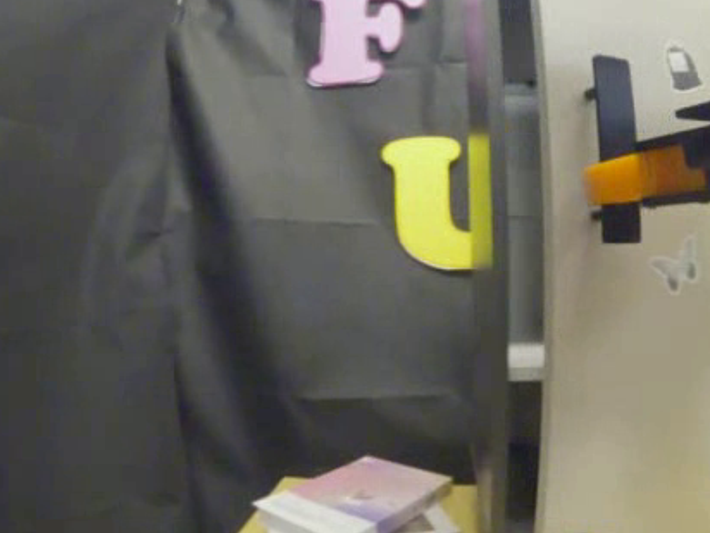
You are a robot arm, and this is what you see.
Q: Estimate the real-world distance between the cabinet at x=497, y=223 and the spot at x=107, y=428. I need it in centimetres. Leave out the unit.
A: 88.4
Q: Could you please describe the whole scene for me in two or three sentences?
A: A dark, creased cloth or sheet hangs in the background with a pink letter and a yellow letter in front of it. On the right is a pale door with a black handle and a few stickers, and an orange and black gripper is reaching to the handle. At the bottom, a box or book with a pink and purple cover rests on a yellowish surface.
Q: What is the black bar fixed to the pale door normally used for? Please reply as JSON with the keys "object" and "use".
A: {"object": "door handle", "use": "gripping the door to pull it open or push it closed"}
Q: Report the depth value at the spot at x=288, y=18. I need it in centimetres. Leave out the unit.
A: 128.1
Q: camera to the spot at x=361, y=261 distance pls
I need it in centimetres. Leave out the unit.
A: 115.5
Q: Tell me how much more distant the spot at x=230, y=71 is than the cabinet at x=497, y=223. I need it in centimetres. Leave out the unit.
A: 76.4
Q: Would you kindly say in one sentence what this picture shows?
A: The picture shows an orange-tipped gripper at the black handle of a pale, slightly open door, beside a dark hanging cloth with colourful letters.
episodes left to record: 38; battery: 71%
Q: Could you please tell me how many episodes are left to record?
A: There are 38 episodes left to record.
